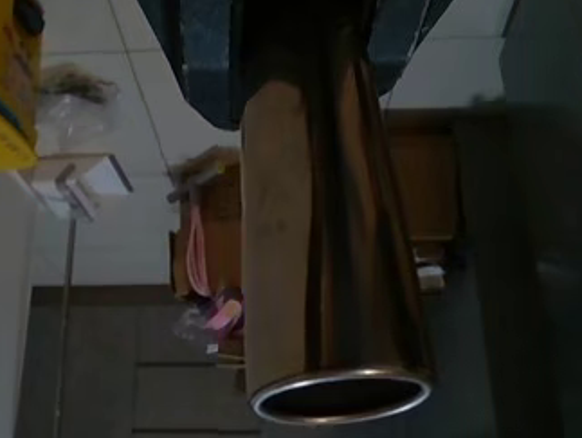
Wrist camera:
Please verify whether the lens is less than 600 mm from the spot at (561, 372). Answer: No.
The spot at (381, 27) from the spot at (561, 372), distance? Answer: 1014 mm.
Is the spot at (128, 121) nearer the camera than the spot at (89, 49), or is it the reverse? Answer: The spot at (89, 49).
